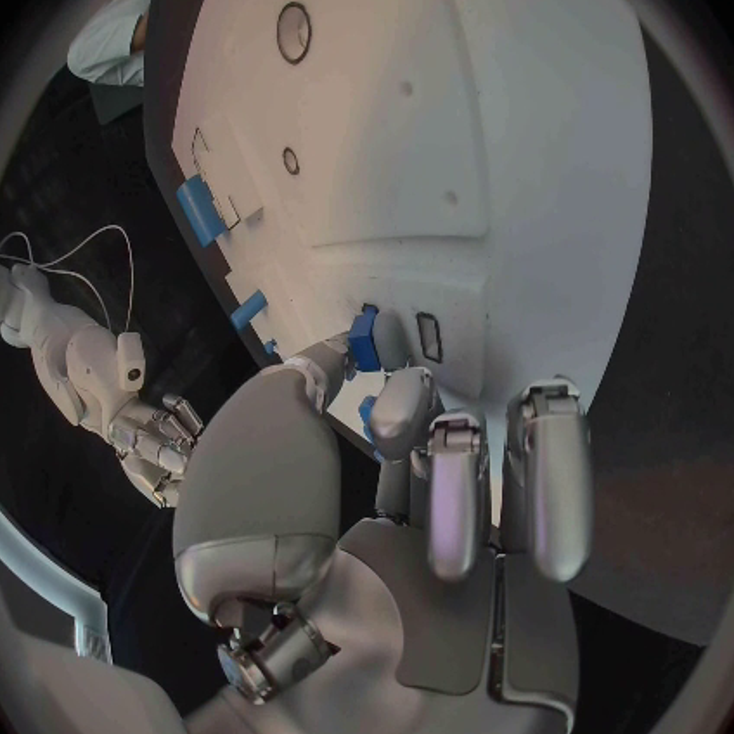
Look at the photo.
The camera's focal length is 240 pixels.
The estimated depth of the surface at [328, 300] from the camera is 16.6 cm.
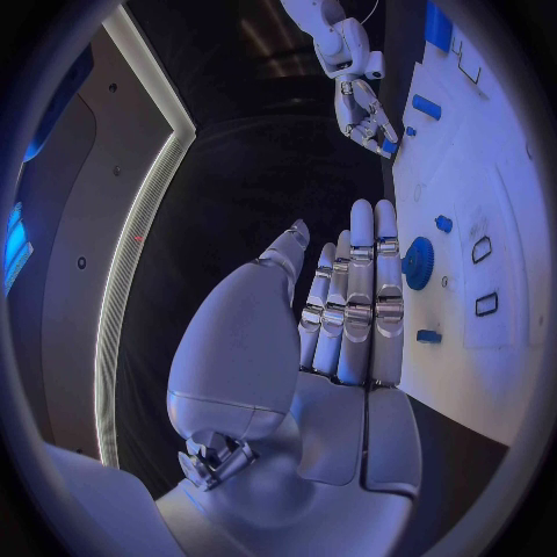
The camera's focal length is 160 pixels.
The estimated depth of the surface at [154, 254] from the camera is 86.3 cm.
